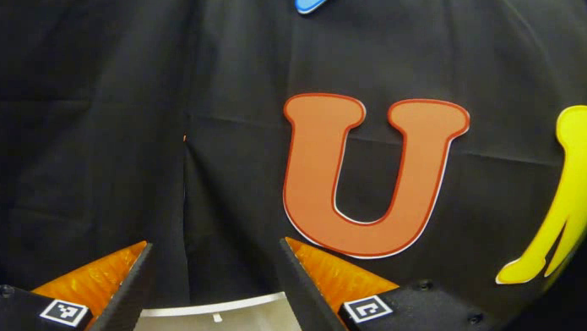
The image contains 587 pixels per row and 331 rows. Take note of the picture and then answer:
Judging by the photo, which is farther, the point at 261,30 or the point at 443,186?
the point at 261,30

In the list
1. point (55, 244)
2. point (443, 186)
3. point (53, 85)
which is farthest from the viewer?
point (55, 244)

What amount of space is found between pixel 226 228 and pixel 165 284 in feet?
1.056

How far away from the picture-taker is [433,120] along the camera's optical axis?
1.119ft

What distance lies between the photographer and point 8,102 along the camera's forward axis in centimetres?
33.3

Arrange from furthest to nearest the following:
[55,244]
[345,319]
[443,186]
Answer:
1. [55,244]
2. [443,186]
3. [345,319]

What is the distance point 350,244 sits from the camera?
1.389ft

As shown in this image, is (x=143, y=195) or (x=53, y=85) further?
(x=143, y=195)

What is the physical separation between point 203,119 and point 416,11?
1.641 feet

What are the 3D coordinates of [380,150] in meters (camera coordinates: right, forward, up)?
(0.133, 0.395, 0.022)

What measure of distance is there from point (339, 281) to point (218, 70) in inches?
21.68

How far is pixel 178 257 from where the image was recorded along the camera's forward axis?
0.678 meters

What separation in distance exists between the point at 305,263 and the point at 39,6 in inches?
28.49

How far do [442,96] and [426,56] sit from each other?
0.070 metres

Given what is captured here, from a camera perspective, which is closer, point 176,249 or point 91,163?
point 91,163

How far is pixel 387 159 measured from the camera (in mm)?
389

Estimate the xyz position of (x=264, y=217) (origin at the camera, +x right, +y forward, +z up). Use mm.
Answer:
(-52, 523, -118)

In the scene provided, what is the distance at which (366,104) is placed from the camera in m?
0.403

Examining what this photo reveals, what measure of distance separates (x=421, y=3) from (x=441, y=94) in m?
0.163

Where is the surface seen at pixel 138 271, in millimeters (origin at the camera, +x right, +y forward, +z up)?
(-67, 103, -59)

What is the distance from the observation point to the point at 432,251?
0.345 meters

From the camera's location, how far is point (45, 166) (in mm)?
439

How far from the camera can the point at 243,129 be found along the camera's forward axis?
0.530 metres
